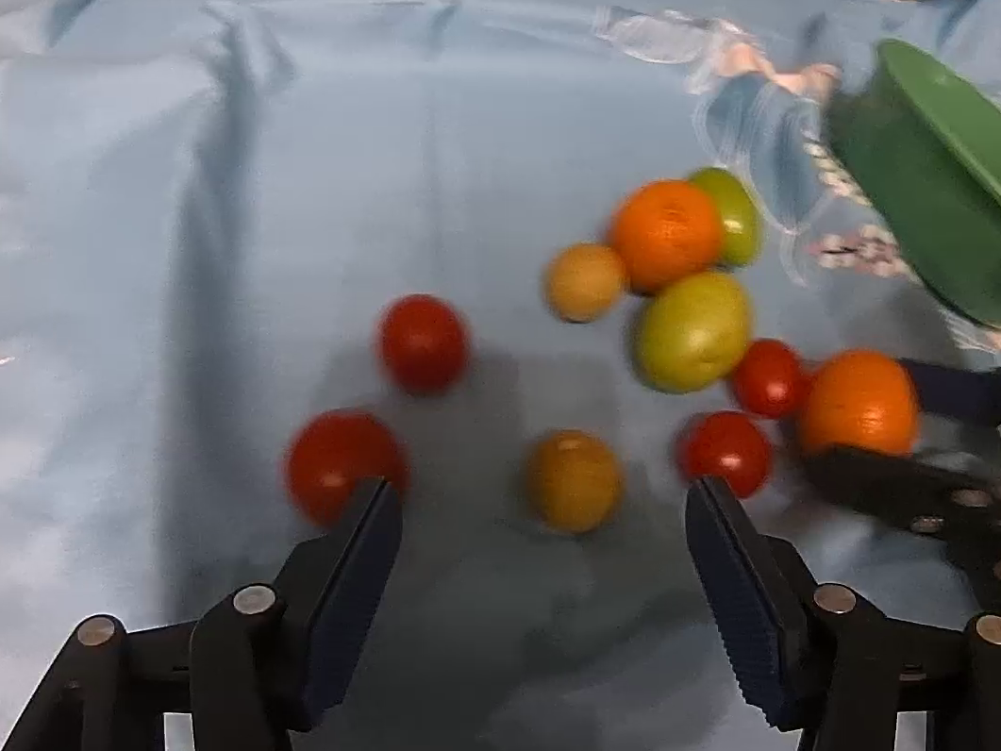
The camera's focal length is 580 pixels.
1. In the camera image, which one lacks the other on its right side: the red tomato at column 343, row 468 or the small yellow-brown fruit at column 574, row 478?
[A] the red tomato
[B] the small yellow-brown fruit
[B]
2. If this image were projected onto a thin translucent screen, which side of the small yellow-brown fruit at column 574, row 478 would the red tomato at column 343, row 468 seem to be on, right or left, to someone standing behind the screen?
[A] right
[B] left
[A]
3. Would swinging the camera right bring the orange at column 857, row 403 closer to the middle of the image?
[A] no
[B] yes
[B]
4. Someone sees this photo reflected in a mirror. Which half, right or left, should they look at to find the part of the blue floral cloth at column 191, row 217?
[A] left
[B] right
[B]
